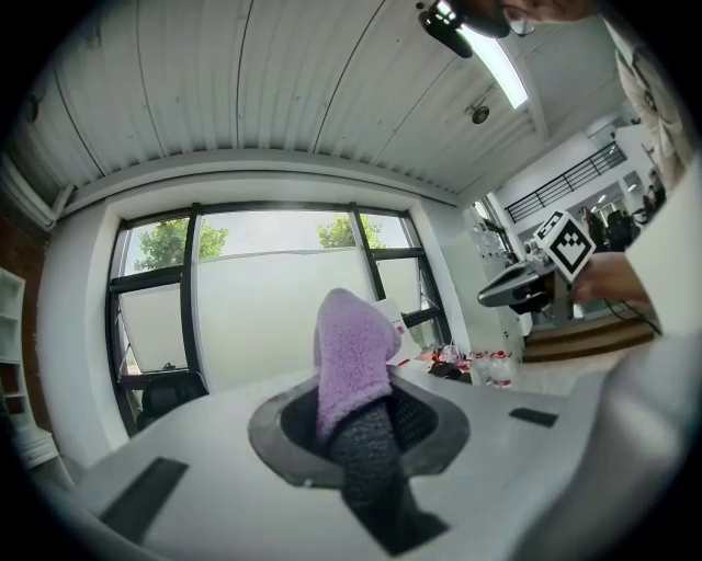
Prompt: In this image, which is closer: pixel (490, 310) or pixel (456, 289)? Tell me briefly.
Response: Pixel (490, 310).

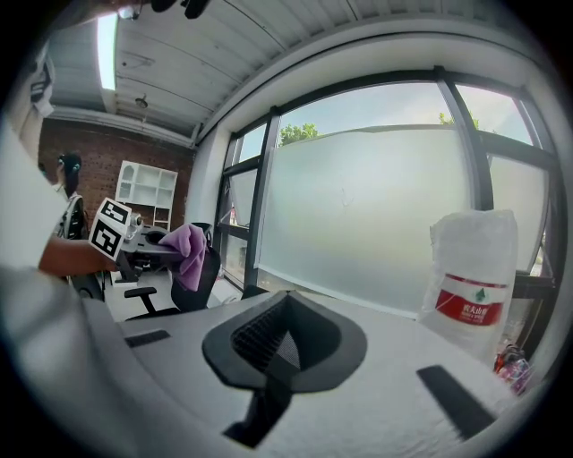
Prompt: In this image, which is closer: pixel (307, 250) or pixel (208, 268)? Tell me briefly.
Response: Pixel (208, 268).

